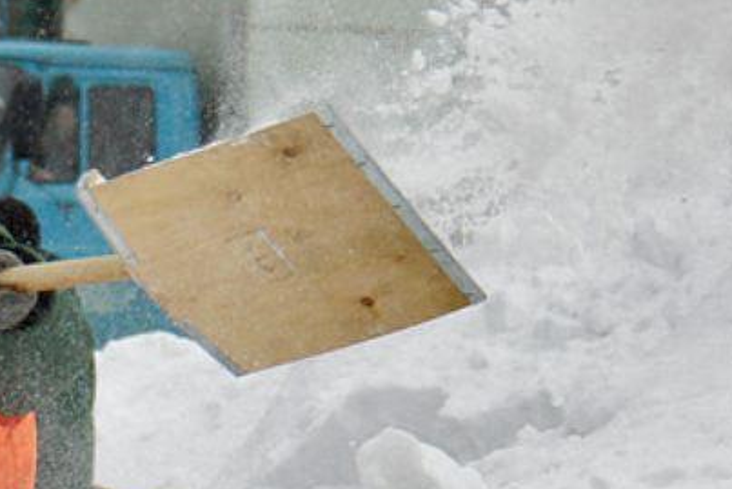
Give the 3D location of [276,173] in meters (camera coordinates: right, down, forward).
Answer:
(-0.13, -0.10, 7.40)

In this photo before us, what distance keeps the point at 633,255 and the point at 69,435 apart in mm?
1004

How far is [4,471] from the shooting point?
7.73 meters

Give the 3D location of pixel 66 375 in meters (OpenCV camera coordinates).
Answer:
(-0.45, 0.20, 7.69)

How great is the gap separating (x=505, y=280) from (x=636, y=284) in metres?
1.02

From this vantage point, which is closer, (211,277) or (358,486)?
(211,277)

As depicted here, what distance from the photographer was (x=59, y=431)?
7.82 m

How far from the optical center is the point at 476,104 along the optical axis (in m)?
9.69

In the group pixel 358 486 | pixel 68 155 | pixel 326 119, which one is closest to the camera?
pixel 326 119

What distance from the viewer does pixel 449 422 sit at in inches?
330

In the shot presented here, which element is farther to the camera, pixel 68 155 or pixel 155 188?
pixel 68 155

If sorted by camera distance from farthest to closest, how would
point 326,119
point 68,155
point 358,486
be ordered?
point 68,155 > point 358,486 > point 326,119

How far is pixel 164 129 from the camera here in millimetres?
26785

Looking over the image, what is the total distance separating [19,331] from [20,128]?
18.6 metres

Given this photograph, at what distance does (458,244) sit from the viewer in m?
10.1

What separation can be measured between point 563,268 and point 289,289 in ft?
4.21

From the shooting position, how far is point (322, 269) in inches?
296

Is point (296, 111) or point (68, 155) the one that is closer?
point (296, 111)

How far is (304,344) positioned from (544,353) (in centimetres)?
76

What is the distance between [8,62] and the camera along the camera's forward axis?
2631 centimetres

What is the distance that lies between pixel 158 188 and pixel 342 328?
367 millimetres

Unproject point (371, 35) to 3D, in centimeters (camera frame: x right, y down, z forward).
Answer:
(3, -113, 2787)

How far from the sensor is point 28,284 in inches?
288
